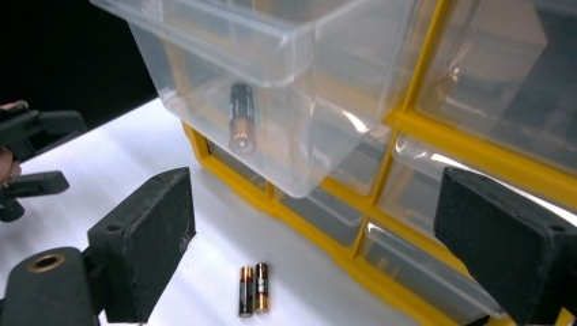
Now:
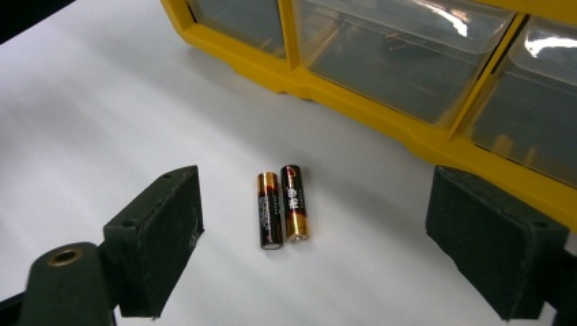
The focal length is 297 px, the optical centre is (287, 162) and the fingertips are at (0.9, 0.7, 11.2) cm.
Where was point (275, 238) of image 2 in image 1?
[248, 310]
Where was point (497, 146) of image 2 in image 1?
[379, 264]
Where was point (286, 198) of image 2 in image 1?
[257, 284]
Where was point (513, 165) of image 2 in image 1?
[387, 275]
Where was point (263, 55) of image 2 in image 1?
[251, 185]
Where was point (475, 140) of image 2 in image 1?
[368, 259]
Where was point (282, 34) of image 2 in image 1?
[264, 176]
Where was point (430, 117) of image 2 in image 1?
[344, 243]
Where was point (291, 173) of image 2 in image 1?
[262, 268]
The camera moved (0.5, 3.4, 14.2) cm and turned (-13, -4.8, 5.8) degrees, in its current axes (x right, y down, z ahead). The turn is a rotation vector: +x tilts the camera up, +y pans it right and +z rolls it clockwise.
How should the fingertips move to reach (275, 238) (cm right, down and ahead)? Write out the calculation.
Match in image 1: (248, 310)
Lens distortion: small, but the point shifts too little to triangulate reliably
Depth ≈ 17.6 cm
Right of the camera = (x - centre x) · depth / focal length = (275 - 287) · 17.6 / 297 = -0.7 cm
Down from the camera = (y - centre y) · depth / focal length = (238 - 162) · 17.6 / 297 = 4.5 cm
From the fingertips = (right, down, depth) - fingertips = (-0.7, 4.5, 17.6) - (0.9, 0.7, 11.2) = (-1.6, 3.8, 6.4) cm
Is that point where the fingertips would close? no
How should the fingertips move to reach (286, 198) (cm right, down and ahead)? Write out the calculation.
Match in image 1: (257, 284)
Lens distortion: small, but the point shifts too little to triangulate reliably
Depth ≈ 18.6 cm
Right of the camera = (x - centre x) · depth / focal length = (286 - 287) · 18.6 / 297 = -0.1 cm
Down from the camera = (y - centre y) · depth / focal length = (198 - 162) · 18.6 / 297 = 2.3 cm
From the fingertips = (right, down, depth) - fingertips = (-0.1, 2.3, 18.6) - (0.9, 0.7, 11.2) = (-1.0, 1.6, 7.4) cm
Is that point where the fingertips would close? no
